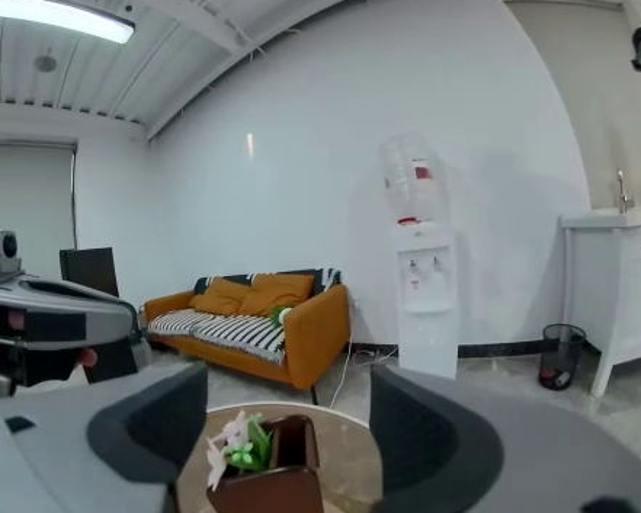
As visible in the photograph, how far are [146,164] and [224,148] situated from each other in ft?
5.289

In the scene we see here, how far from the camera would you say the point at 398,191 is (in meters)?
1.145

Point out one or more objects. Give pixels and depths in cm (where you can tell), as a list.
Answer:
- box (268, 475)
- orange sofa (249, 317): 150.8 cm
- white cabinet (637, 279)
- water dispenser (423, 268)

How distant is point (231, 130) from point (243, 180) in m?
0.589

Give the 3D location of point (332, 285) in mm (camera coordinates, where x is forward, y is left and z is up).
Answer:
(1561, -84, -206)

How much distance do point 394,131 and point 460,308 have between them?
3.965ft

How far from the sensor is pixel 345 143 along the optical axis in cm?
149.6

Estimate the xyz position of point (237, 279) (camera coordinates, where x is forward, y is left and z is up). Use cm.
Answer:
(193.7, 76.6, -21.8)

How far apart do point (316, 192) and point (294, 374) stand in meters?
1.241

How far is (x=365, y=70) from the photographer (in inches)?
53.38

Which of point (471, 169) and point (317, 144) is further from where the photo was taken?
point (317, 144)

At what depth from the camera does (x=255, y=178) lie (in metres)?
1.843

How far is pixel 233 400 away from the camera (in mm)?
1092

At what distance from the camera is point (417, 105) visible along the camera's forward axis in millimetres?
1262

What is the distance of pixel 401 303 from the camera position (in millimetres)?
1133

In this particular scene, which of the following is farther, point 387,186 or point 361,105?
point 361,105

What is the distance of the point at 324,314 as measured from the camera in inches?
48.63

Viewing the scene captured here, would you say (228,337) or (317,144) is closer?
(228,337)
